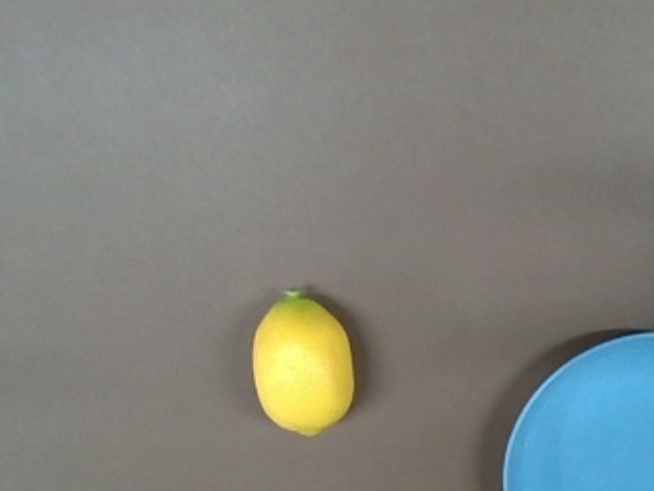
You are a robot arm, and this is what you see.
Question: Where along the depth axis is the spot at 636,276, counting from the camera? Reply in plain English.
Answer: Maybe 498 mm.

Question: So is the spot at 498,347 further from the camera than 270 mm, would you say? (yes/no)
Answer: yes

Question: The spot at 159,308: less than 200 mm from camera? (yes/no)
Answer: no

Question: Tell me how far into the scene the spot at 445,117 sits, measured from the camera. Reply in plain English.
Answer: Somewhere near 497 mm.

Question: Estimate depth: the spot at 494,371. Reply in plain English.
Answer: 517 mm.

